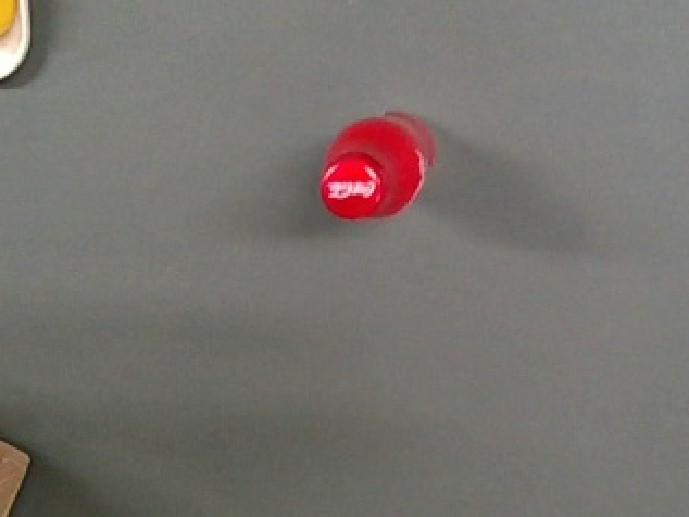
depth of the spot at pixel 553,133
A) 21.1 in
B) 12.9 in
A
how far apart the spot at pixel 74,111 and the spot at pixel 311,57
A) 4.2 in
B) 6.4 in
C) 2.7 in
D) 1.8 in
B
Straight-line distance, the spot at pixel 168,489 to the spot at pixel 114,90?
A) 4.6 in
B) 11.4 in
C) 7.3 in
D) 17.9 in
B
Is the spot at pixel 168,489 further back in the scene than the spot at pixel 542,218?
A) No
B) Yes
B
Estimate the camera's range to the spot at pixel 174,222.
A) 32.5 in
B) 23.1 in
B
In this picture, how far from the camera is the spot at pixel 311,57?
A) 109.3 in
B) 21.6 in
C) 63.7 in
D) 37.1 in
B
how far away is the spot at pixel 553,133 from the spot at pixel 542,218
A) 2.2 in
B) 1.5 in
A
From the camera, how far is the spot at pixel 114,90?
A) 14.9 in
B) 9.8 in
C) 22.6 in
C
